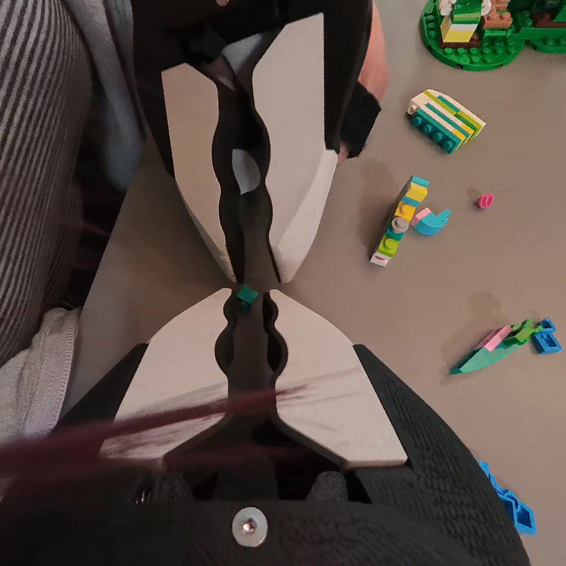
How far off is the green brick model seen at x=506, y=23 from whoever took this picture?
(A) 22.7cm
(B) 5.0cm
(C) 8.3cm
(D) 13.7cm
(A)
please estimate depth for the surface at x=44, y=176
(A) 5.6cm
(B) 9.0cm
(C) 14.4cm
(C)
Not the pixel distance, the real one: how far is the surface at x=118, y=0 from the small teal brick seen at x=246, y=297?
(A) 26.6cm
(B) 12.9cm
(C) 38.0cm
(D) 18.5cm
(D)
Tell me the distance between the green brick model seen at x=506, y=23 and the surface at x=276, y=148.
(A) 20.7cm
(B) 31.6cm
(A)
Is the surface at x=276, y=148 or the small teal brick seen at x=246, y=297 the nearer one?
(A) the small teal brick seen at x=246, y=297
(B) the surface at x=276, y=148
(B)
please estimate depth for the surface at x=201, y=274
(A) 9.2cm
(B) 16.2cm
(B)
